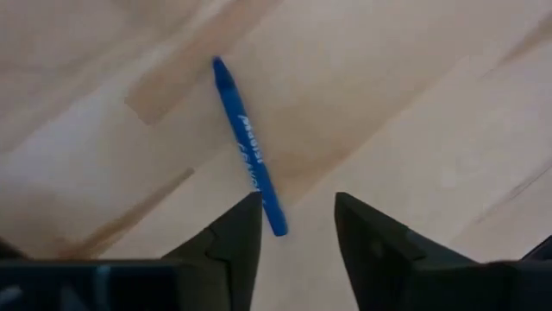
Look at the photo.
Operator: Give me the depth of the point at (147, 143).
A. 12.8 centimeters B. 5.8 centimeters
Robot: A
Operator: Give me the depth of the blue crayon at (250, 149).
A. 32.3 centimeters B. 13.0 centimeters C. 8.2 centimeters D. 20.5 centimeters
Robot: B
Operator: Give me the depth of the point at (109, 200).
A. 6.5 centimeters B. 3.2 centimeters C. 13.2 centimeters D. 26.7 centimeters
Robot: C
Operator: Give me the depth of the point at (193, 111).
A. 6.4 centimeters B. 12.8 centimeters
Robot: B
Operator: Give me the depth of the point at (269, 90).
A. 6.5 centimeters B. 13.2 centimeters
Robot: B
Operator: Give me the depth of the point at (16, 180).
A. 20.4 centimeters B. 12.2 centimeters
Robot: B
